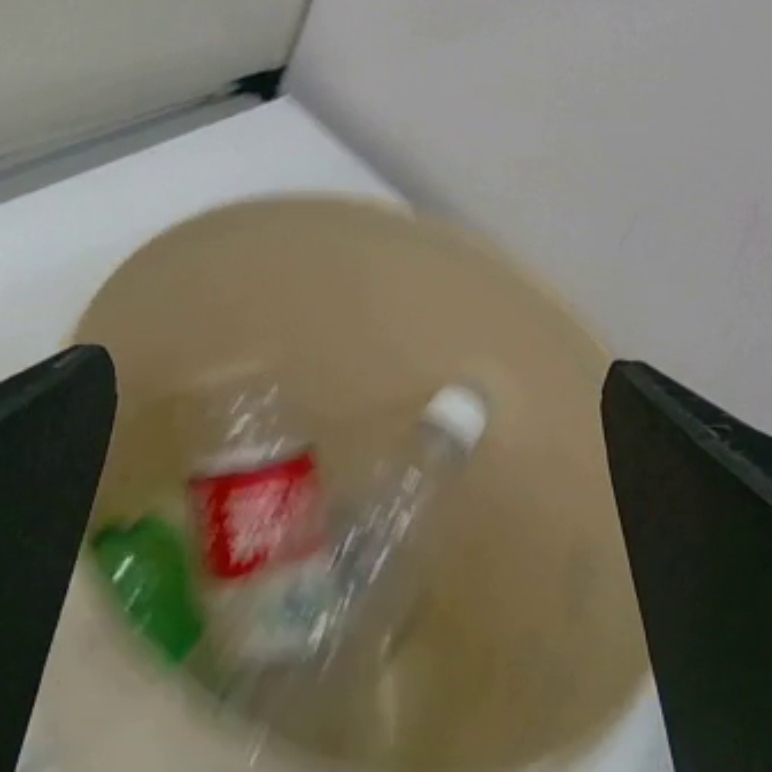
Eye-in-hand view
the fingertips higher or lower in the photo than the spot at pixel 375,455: higher
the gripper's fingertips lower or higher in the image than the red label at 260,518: higher
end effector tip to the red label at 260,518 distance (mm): 276
